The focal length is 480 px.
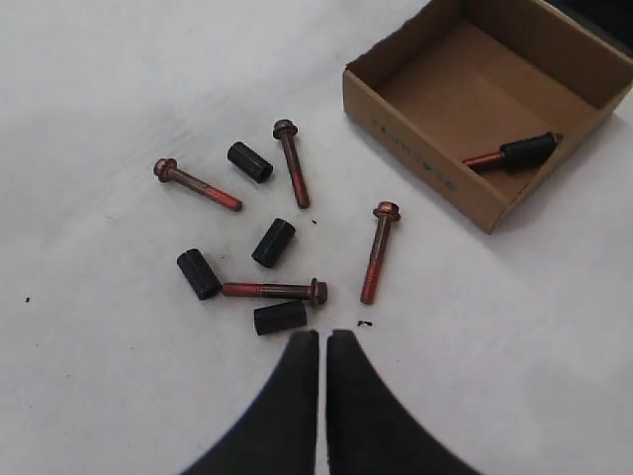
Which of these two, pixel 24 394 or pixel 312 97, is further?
pixel 312 97

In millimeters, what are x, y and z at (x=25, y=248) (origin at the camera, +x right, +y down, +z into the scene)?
(-217, 24, 358)

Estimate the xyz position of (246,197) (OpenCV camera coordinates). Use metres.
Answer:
(-0.055, -0.014, 0.362)

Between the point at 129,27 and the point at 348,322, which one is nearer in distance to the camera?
the point at 348,322

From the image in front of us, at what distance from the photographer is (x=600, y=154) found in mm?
355

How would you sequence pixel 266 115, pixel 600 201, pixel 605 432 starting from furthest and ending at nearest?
pixel 266 115
pixel 600 201
pixel 605 432

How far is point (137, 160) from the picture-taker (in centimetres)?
38.0

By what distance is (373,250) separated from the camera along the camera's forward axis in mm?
330

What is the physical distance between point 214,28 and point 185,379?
0.959 ft

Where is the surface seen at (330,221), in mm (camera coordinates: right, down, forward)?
(7, 4, 350)

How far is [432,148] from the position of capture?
0.32 meters

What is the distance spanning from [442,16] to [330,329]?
0.35m

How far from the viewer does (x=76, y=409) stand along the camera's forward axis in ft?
1.03

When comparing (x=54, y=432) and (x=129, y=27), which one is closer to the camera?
(x=54, y=432)

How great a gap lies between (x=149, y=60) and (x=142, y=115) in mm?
55

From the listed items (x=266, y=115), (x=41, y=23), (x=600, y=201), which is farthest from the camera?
(x=41, y=23)

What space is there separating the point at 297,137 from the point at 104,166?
0.500 ft

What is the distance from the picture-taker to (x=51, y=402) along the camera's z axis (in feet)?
1.04

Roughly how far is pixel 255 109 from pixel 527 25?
22.0 centimetres

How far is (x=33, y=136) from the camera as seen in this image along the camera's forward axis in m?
0.40

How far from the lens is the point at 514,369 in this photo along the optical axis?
0.30m

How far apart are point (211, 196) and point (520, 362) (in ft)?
0.78

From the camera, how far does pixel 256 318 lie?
0.31 meters
